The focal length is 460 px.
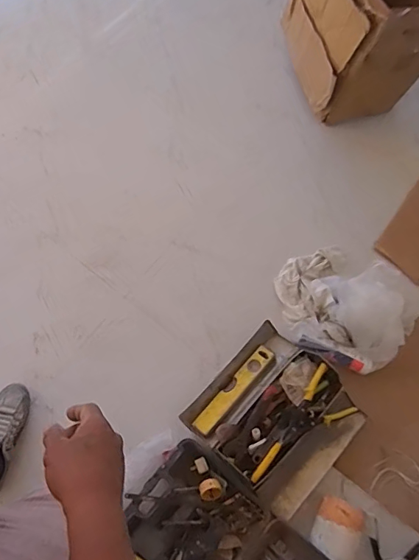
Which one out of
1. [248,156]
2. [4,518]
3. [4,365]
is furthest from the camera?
[248,156]

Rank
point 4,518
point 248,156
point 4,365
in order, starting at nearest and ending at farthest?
point 4,518
point 4,365
point 248,156

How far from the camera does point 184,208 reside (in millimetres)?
1412

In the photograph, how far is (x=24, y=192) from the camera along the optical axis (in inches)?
52.30

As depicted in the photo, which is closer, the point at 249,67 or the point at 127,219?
the point at 127,219

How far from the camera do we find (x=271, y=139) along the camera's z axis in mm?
1535

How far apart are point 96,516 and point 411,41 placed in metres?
1.424

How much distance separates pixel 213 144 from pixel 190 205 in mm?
220

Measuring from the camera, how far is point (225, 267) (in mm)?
1371

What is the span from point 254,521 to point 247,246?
74.2 cm

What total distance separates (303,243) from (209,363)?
0.469 meters

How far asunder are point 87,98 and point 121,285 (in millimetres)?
621

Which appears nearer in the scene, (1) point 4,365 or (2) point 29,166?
(1) point 4,365

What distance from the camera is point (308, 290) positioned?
1.352 meters

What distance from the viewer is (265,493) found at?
45.23 inches

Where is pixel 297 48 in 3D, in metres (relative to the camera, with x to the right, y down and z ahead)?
(0.287, -0.770, 1.583)

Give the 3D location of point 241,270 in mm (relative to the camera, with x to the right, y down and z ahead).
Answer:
(90, -29, 1375)

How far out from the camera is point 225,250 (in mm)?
1390

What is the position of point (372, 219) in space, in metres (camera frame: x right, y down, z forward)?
(0.504, -0.189, 1.490)

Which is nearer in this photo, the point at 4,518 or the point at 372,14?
the point at 4,518

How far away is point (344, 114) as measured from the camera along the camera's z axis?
5.202 ft

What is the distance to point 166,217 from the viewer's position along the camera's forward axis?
1.393 m

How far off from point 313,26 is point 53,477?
5.011 feet
